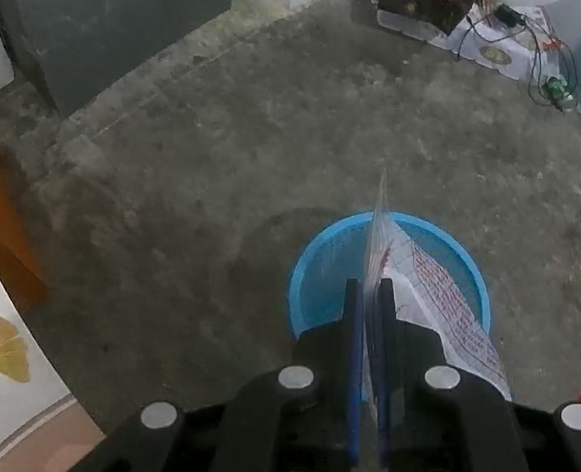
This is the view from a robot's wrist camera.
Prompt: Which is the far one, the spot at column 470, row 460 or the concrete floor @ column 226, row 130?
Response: The concrete floor @ column 226, row 130

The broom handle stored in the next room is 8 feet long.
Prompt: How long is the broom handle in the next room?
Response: The broom handle is 8 feet long.

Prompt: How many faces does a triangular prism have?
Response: A triangular prism has five faces.

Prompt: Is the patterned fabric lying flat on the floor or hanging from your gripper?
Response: Hanging from the gripper

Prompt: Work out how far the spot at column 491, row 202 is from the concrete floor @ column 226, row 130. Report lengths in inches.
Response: 22.9 inches

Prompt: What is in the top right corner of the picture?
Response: Tangled wires and electronic parts

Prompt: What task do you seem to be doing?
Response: Handling a cloth over a basin

